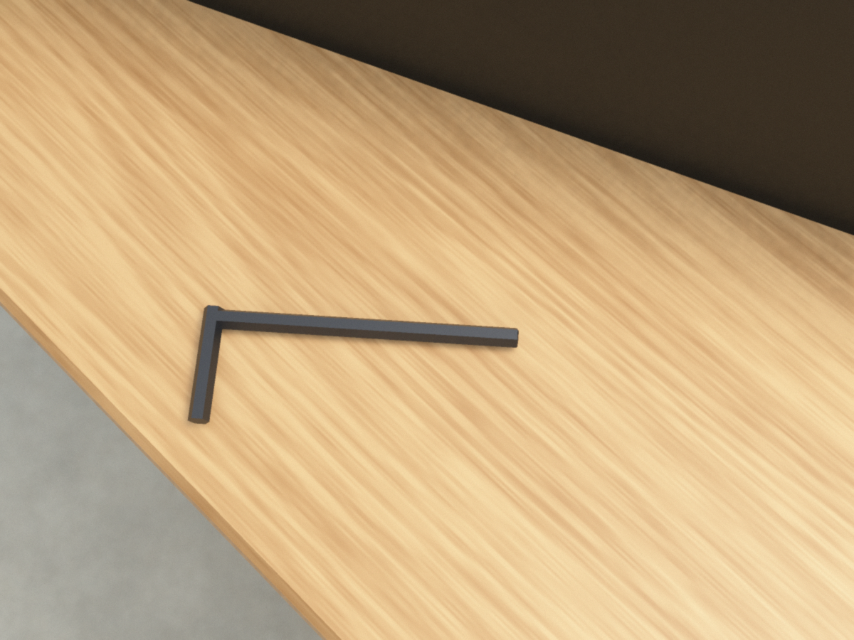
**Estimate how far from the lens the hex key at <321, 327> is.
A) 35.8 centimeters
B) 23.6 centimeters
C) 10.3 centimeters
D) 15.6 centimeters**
B)

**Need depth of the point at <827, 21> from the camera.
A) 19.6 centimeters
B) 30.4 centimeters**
A)

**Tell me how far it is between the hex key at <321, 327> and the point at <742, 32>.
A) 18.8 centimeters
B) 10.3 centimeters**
B)

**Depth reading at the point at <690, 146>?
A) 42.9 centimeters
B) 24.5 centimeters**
B)

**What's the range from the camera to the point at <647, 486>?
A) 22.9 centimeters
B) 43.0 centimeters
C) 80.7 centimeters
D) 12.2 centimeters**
A)

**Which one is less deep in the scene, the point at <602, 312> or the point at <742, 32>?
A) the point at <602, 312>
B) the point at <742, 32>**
B)

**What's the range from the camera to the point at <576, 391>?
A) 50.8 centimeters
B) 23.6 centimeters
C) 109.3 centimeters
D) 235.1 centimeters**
B)

